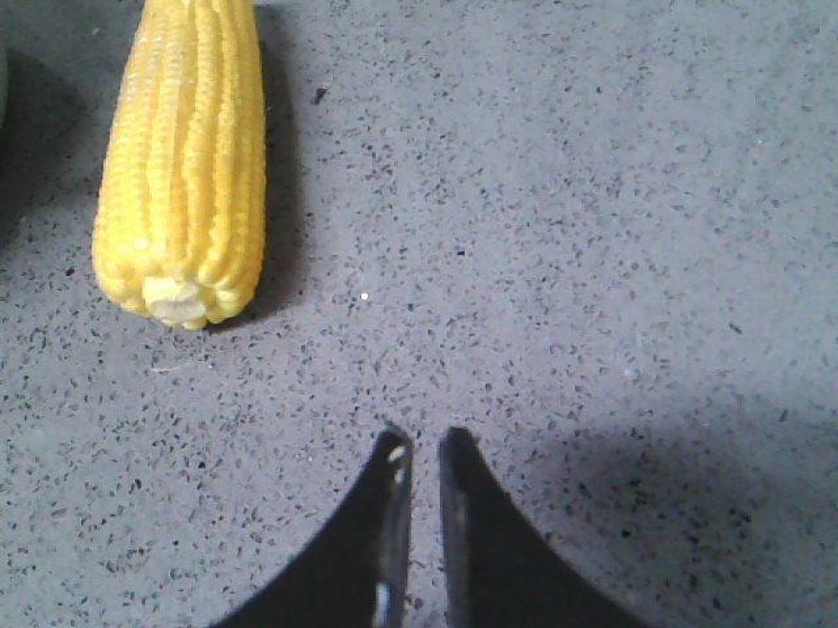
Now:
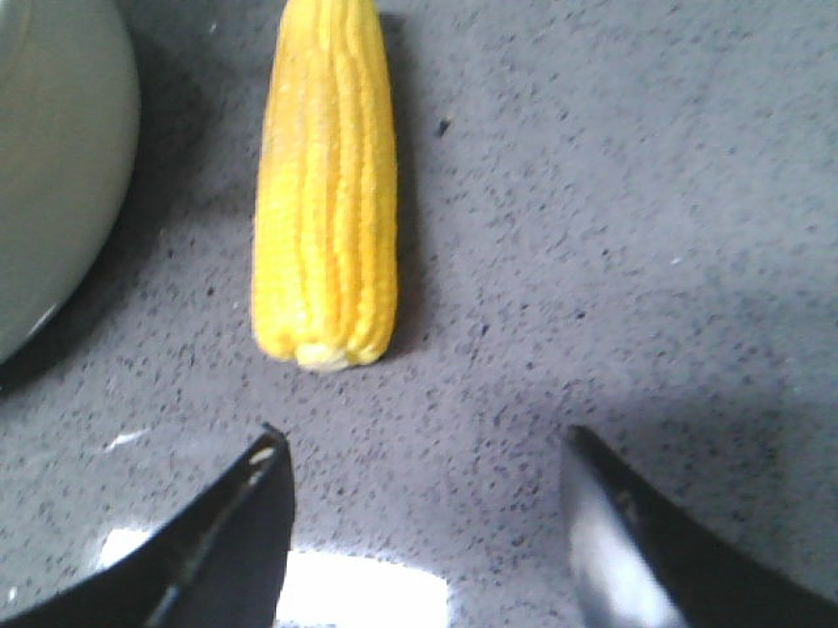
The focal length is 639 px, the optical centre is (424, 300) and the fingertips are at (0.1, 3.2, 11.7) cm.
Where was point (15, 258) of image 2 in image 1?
out of view
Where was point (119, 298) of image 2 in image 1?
out of view
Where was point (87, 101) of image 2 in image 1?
out of view
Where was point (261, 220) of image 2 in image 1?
[108, 158]
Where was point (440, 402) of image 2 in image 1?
[316, 354]
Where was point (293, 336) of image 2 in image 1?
[136, 268]
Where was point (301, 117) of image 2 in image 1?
[157, 59]
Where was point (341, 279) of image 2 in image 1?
[189, 202]
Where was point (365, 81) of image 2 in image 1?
[228, 33]
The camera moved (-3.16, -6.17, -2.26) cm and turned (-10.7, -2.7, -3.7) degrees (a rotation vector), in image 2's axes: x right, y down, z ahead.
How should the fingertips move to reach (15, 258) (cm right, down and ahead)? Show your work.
Match in image 1: out of view, so can't triangulate
Depth by eye ≈ 23.0 cm
Right of the camera ≈ -14.5 cm
Down from the camera ≈ -1.5 cm
Offset = (right, down, depth) − fingertips = (-14.5, -1.5, 23.0) − (0.1, 3.2, 11.7) = (-14.6, -4.7, 11.3) cm
If I closed now, would that point be between the fingertips? no
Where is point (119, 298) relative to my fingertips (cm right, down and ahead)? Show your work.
Match in image 1: out of view, so can't triangulate
Depth by eye ≈ 27.1 cm
Right of the camera = (x − centre x) × depth / focal length = (119 − 424) × 27.1 / 639 = -12.9 cm
Down from the camera = (y − centre y) × depth / focal length = (298 − 300) × 27.1 / 639 = -0.1 cm
Offset = (right, down, depth) − fingertips = (-12.9, -0.1, 27.1) − (0.1, 3.2, 11.7) = (-13.0, -3.3, 15.4) cm
If I closed now, would that point be between the fingertips? no
